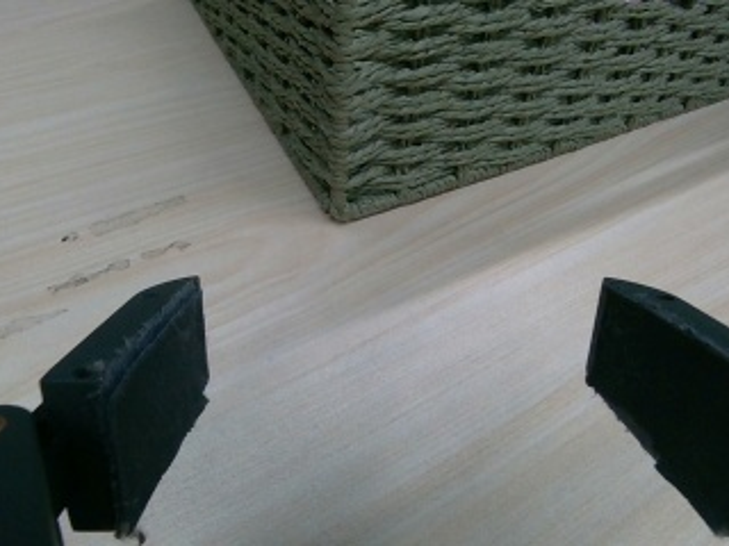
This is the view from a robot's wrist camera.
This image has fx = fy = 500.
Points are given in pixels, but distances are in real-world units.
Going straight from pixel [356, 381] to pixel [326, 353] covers 15 millimetres.
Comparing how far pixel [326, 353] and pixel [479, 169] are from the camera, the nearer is pixel [326, 353].
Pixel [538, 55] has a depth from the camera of 199 millimetres.
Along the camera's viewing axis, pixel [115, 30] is 303 millimetres out.
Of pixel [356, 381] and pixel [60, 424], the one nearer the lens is pixel [60, 424].
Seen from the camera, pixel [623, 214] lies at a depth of 226 millimetres.
